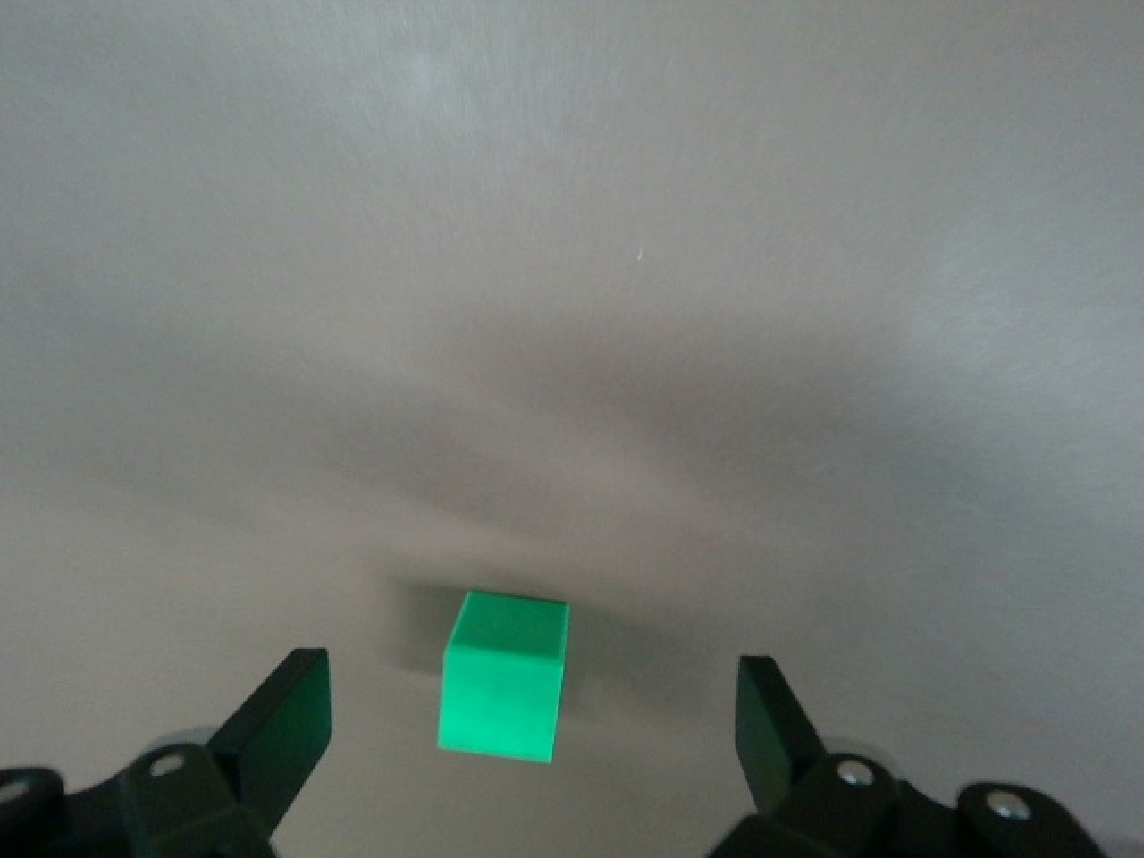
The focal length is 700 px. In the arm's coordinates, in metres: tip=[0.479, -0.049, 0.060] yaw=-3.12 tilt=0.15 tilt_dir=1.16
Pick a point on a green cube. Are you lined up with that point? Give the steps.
Green cube: pixel (506, 647)
Going straight down, the gripper lands at: (542, 656)
Gap right in the picture ≈ -0.010 m
Gap up in the picture ≈ 0.002 m
Picture right, in the arm's axes = (cos(yaw), sin(yaw)) = (cos(-3.12), sin(-3.12)) = (-1.000, -0.022)
Picture up, in the arm's axes = (-sin(yaw), cos(yaw)) = (0.022, -1.000)
Move = gap right × picture right + gap up × picture up = -0.010 × (-1.000, -0.022) + 0.002 × (0.022, -1.000) = (0.010, -0.002) m
Goal = tip + move = (0.479, -0.049) + (0.010, -0.002) = (0.489, -0.051) m
Distance to move = √(0.010² + (-0.002)²) = 0.010 m
Lined up (within 0.02 m)? 0.010 < 0.02, so yes
